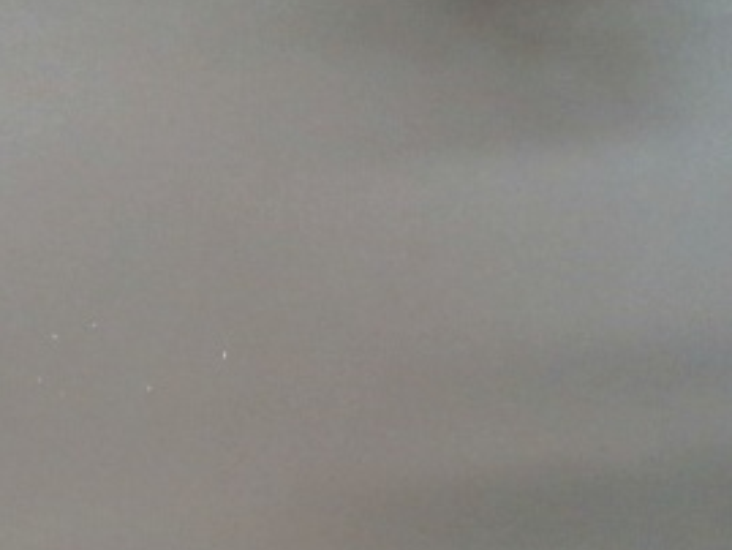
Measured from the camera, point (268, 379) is 56.0 cm away.
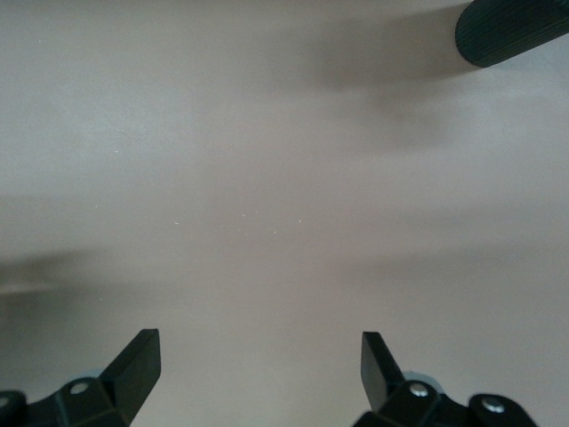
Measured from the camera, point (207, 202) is 54.8 cm away.
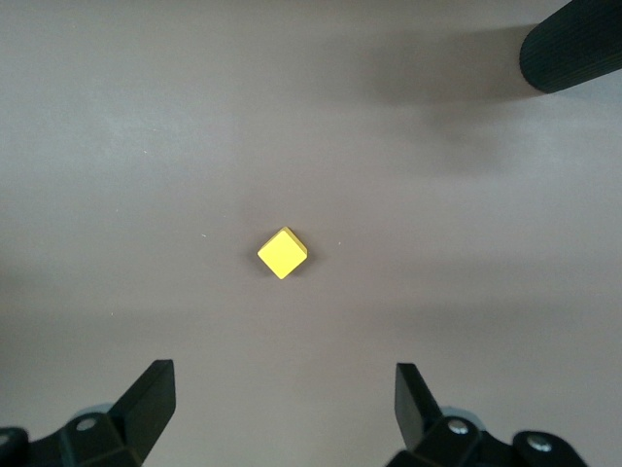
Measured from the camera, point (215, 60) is 51.6 cm away.
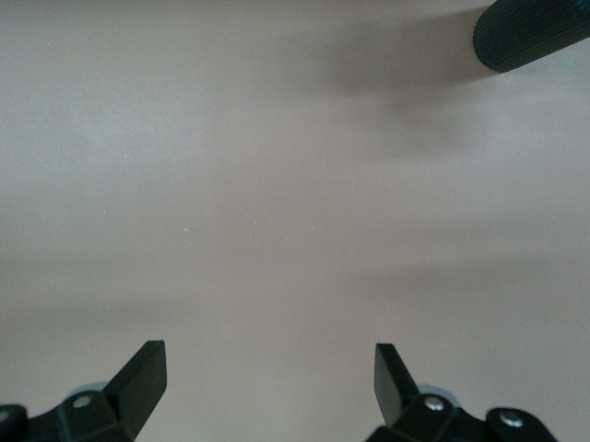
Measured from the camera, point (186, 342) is 59.4 cm away.
